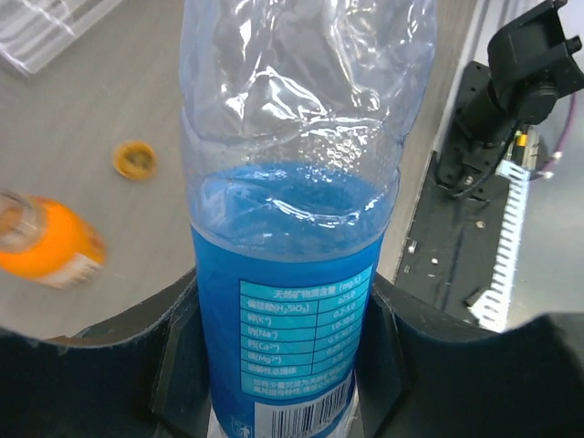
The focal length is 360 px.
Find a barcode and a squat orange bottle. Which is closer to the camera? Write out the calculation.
Barcode: at (303, 420), depth ≈ 9.4 cm
Squat orange bottle: at (49, 246), depth ≈ 25.5 cm
Depths: 9.4 < 25.5
Closer to the camera: barcode
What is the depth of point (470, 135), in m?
0.428
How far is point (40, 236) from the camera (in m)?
0.247
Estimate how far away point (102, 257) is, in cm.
33.1
